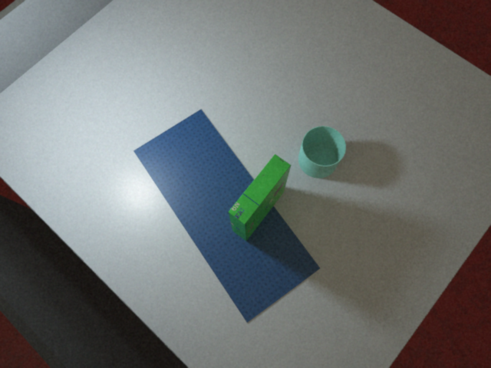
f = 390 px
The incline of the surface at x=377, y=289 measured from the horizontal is 0 degrees.
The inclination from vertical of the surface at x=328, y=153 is 89 degrees.
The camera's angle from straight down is 18 degrees.
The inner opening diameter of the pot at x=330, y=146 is 106 mm.
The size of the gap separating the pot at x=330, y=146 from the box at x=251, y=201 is 79 mm.
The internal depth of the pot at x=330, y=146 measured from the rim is 94 mm.
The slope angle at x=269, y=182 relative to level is 0 degrees.
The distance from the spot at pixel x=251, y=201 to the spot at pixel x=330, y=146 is 364 mm.
